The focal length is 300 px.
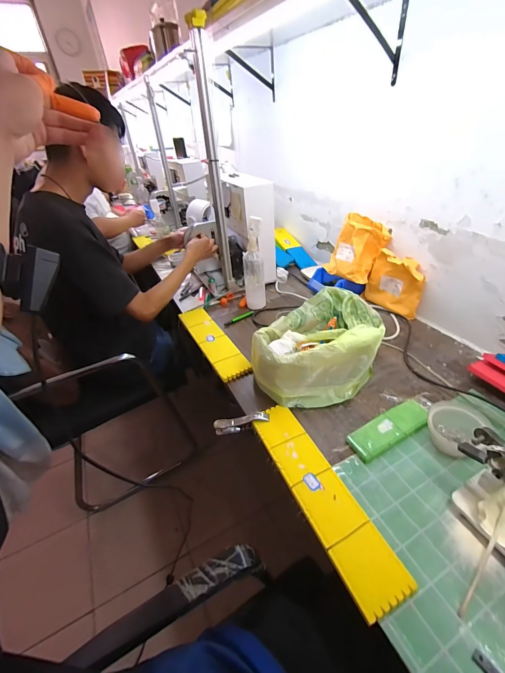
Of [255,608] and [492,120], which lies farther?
[492,120]

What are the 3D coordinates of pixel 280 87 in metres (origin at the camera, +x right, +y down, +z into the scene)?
(0.109, -0.939, 1.129)

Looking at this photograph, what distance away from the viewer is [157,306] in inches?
38.11

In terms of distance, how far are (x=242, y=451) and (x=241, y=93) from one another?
61.88 inches

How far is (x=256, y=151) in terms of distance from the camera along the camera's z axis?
1369 millimetres

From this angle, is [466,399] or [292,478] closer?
[292,478]

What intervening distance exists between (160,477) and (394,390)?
0.978 meters

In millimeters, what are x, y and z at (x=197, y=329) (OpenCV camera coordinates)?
(-158, -19, 886)

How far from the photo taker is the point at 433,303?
813mm

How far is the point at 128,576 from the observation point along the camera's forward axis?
985 mm

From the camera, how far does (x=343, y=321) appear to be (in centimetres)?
73.6

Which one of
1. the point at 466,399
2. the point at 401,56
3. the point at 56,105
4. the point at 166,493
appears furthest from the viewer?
the point at 166,493

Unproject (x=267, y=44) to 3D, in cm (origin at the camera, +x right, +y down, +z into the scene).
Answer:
(5.7, -104.7, 107.4)

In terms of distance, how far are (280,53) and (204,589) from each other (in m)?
1.506

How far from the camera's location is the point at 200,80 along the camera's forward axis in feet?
2.379

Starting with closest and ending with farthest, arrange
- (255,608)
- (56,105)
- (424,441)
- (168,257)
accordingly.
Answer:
(56,105) → (255,608) → (424,441) → (168,257)

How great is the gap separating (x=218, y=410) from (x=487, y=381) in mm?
964

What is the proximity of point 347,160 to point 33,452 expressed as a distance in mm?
1301

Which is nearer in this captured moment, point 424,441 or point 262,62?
point 424,441

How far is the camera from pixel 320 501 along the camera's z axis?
1.545 ft

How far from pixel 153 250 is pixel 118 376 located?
0.520m

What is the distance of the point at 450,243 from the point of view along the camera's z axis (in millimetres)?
713

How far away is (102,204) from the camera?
1.596 meters
